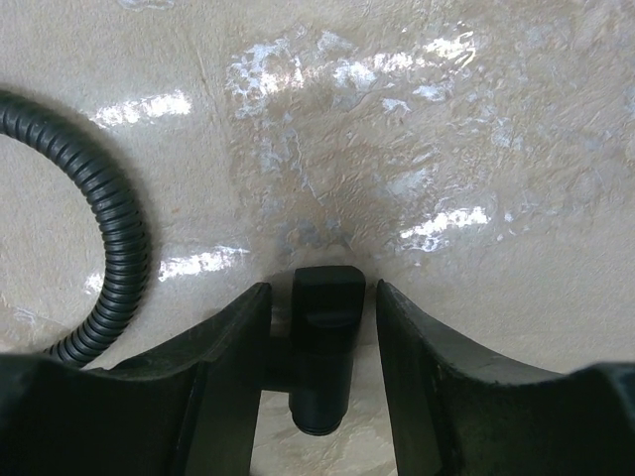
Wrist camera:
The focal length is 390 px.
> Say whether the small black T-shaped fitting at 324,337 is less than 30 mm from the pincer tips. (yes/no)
yes
